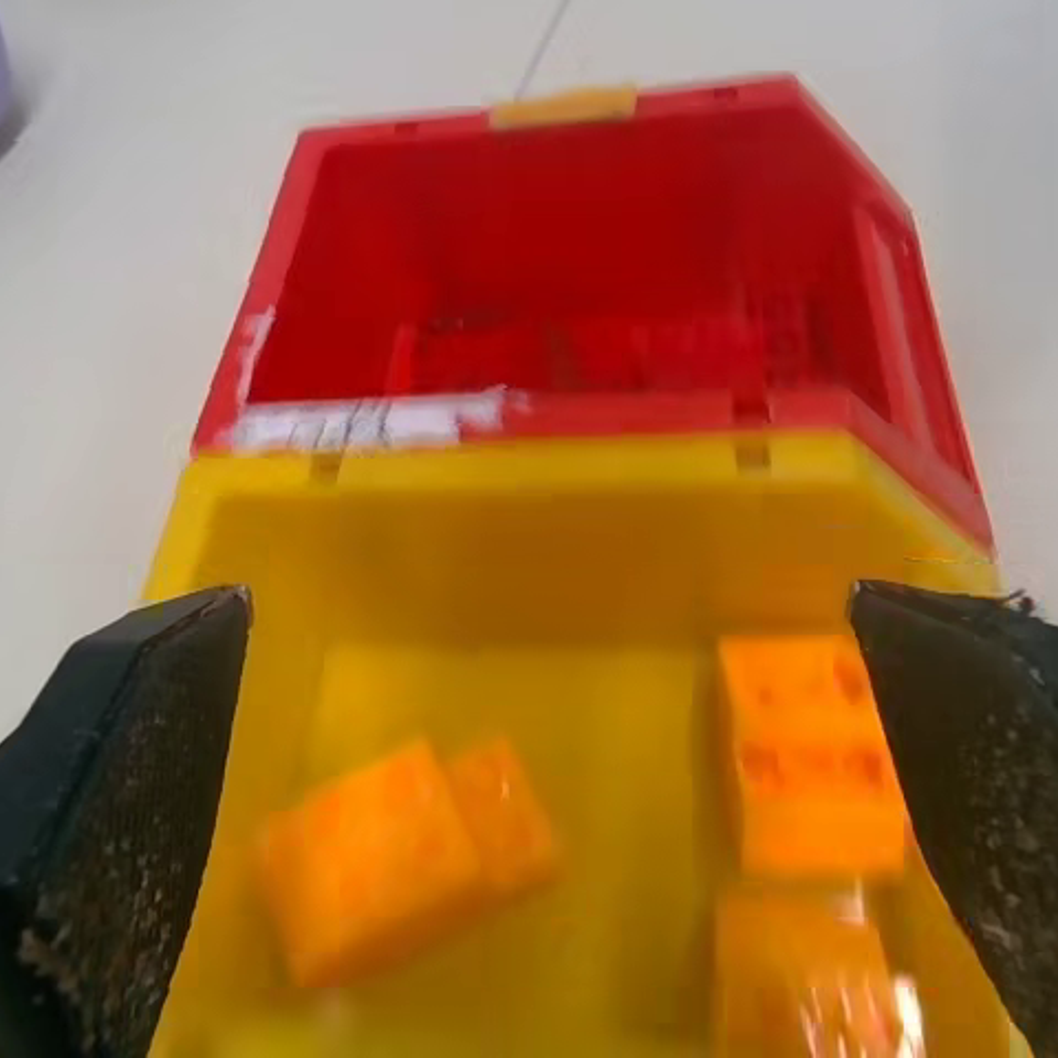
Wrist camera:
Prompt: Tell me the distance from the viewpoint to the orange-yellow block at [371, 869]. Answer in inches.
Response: It's 6.9 inches away.

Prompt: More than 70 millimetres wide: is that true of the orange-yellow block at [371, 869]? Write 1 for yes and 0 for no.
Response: 0

